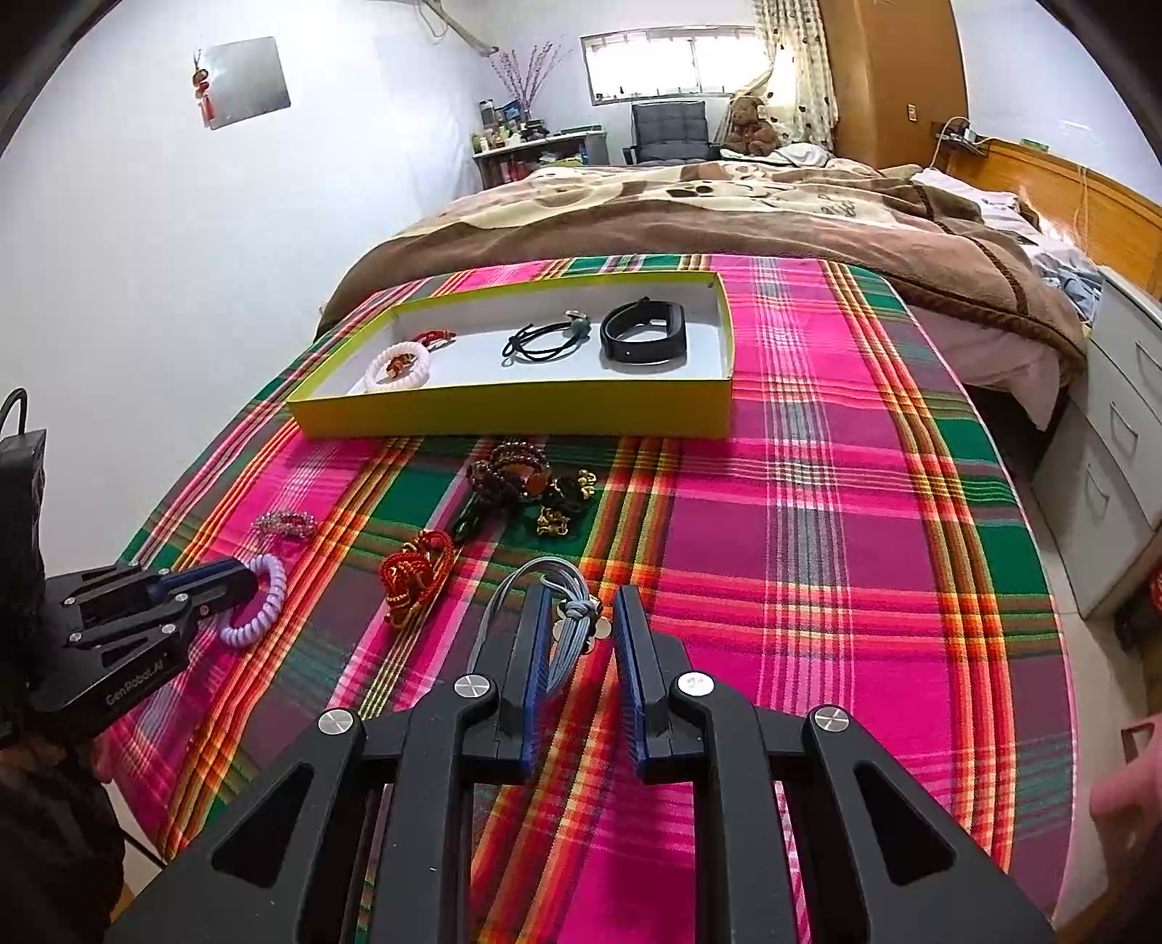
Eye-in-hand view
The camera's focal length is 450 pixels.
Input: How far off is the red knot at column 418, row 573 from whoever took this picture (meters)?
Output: Maybe 0.166 meters.
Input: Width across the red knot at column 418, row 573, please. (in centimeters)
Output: About 2.5 centimeters.
